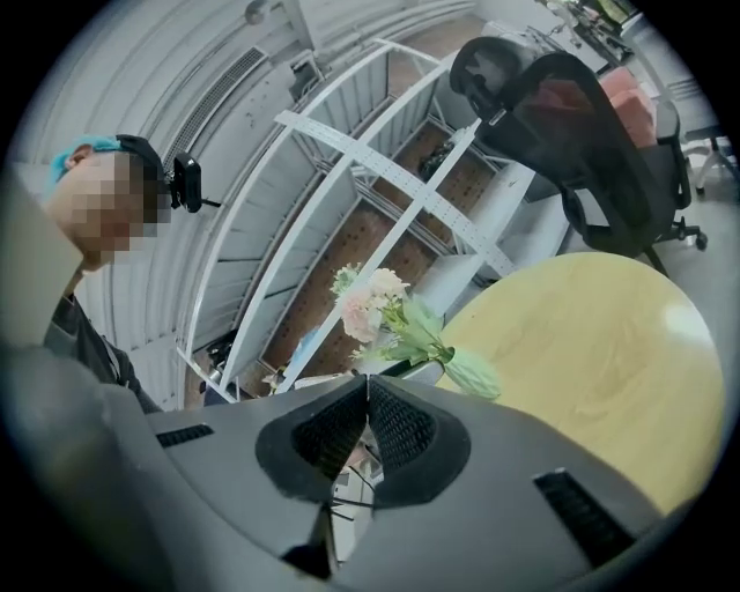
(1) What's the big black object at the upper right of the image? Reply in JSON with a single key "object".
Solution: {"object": "office chair"}
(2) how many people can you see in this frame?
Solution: just one
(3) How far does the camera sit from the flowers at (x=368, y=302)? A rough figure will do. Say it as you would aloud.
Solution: twenty-three centimetres
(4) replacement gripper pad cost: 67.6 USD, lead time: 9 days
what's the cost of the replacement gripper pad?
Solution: 67.6 USD
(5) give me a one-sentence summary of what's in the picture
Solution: A fisheye view over a gripper's dark jaws shows pink flowers beside a round yellow tabletop, with white metal shelving, a black office chair and a person with a blurred face around it.
